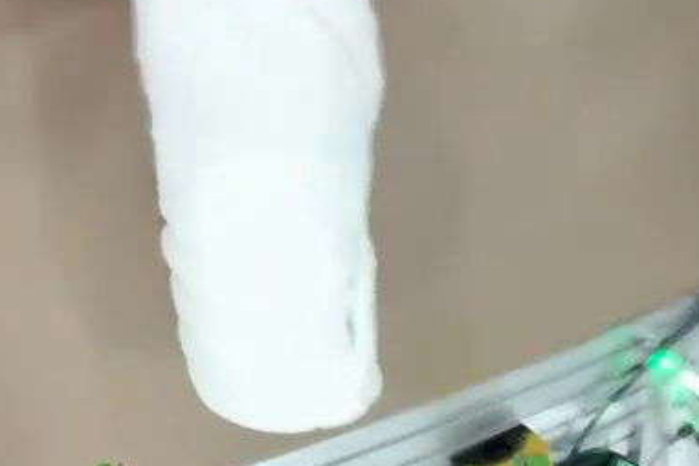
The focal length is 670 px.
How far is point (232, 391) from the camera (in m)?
0.246
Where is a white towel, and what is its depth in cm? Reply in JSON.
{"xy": [261, 144], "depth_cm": 20.6}
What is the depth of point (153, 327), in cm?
29.3
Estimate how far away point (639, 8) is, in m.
0.310
